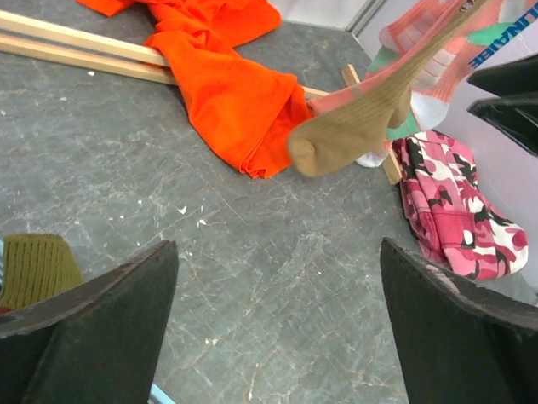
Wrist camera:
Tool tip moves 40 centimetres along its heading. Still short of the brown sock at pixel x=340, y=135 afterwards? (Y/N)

N

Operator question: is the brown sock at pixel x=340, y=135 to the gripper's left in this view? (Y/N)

N

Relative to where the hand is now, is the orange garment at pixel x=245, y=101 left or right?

Left

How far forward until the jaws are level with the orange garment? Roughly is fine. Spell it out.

Thirty-four centimetres

